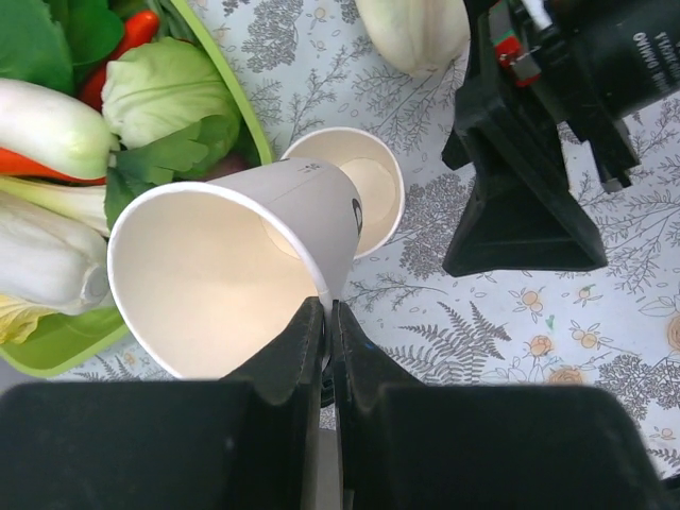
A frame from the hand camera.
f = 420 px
<question>Of the two, the spot at pixel (125, 145) and the spot at pixel (223, 231), which one is farther back?</question>
<answer>That would be the spot at pixel (125, 145).</answer>
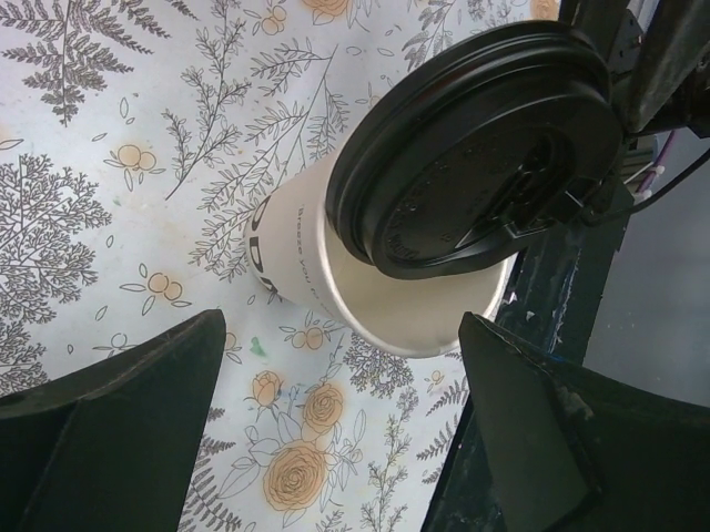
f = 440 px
<question>Of the two, the spot at pixel (463, 174) and the spot at pixel (448, 337), which one is farther back?</question>
<answer>That would be the spot at pixel (448, 337).</answer>
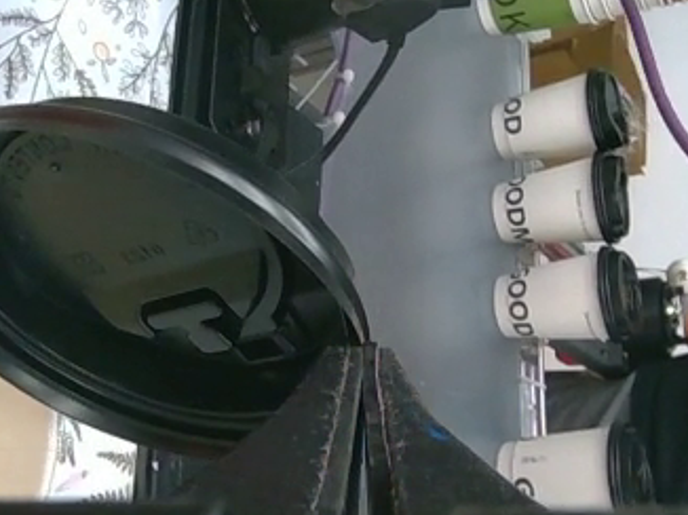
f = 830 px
<question>Of the two, the spot at pixel (336, 266) and the spot at pixel (100, 193), which one is farther back?</question>
<answer>That would be the spot at pixel (100, 193).</answer>
